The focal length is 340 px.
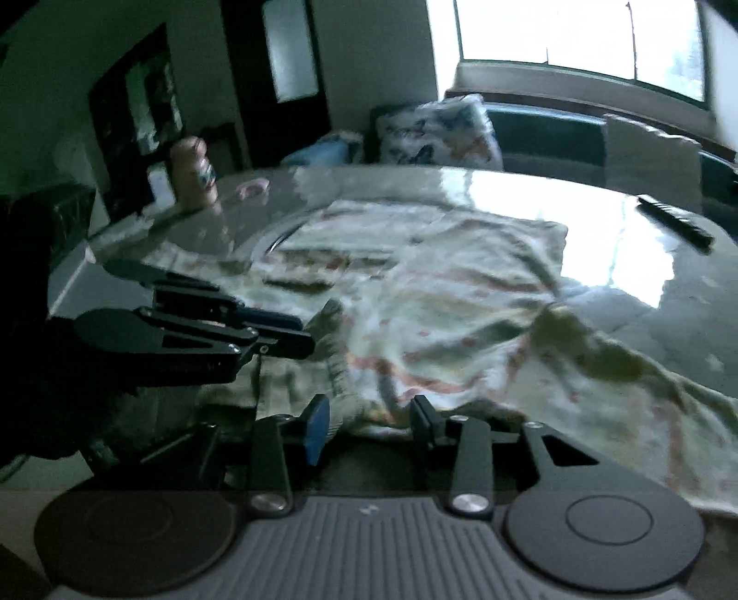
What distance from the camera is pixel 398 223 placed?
43.1 cm

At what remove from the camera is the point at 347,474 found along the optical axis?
0.591 ft

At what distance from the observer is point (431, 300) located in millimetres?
286

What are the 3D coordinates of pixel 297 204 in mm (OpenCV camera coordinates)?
(-120, -195, 550)

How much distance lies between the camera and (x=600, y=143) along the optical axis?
1.321 meters

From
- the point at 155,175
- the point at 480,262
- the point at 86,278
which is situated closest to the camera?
the point at 86,278

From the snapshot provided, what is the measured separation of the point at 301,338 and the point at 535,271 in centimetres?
22.6

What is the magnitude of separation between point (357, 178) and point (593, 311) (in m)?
0.500

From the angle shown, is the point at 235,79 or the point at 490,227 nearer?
the point at 490,227

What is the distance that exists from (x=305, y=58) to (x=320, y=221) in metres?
2.619

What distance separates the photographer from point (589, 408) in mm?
181

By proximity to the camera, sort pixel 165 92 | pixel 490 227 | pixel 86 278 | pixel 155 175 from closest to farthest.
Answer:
pixel 86 278, pixel 490 227, pixel 165 92, pixel 155 175

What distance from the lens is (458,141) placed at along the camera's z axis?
1.513 m

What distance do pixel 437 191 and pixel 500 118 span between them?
4.849 feet

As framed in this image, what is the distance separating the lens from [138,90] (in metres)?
2.599

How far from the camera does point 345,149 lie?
1702 millimetres

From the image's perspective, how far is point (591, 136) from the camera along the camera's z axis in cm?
133.2

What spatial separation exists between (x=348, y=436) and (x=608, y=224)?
1.462ft

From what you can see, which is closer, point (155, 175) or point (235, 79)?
point (235, 79)

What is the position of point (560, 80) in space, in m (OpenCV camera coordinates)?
(1.367, -1.701, 1.707)

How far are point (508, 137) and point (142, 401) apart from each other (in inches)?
76.76

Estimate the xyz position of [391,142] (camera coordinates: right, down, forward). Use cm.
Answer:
(11.9, -91.4, 161.1)

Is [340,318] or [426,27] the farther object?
[426,27]
